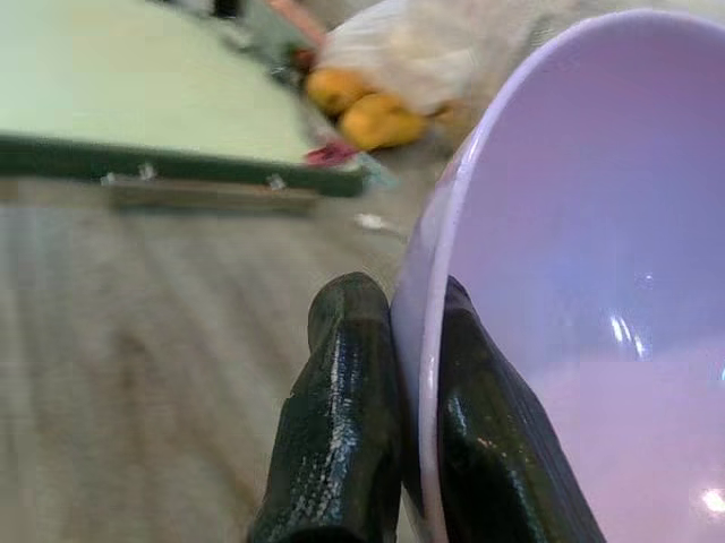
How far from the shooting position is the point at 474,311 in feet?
0.23

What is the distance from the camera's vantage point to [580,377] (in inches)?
5.22

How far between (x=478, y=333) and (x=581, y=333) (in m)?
0.08

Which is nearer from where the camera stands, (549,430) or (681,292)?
(549,430)

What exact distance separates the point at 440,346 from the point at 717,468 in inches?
5.13

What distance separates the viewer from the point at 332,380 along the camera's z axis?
2.37 inches

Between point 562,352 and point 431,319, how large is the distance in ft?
0.28

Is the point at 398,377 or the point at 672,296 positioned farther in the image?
the point at 672,296

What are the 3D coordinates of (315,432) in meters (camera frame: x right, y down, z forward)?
(-0.006, 0.021, 0.056)

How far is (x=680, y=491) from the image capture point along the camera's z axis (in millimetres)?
134

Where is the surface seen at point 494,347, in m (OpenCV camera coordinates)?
(0.019, 0.012, 0.064)

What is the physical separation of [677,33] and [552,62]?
0.111 ft

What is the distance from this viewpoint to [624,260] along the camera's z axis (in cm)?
13.4

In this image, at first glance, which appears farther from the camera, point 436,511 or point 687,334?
point 687,334

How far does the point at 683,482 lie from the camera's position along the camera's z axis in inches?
5.30

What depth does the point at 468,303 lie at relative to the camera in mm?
70

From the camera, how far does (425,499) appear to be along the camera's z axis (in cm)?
6.1

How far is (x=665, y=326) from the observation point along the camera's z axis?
0.14m

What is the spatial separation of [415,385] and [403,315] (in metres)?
0.01

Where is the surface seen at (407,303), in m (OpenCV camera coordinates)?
(0.007, 0.006, 0.071)
